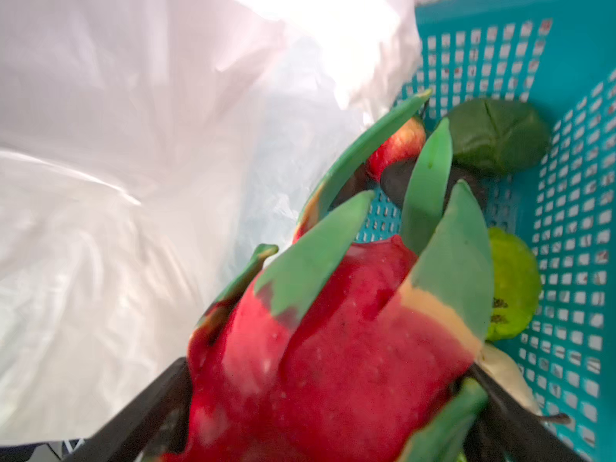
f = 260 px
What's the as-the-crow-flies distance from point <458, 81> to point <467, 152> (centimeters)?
They're about 6.0 centimeters apart.
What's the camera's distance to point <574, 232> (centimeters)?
That's 15.6 centimeters.
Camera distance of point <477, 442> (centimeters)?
I'd estimate 7.8 centimeters.
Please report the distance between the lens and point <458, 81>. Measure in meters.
Looks like 0.212 meters.
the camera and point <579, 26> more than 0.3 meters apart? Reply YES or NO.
NO
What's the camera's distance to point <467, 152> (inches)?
Its depth is about 8.1 inches.
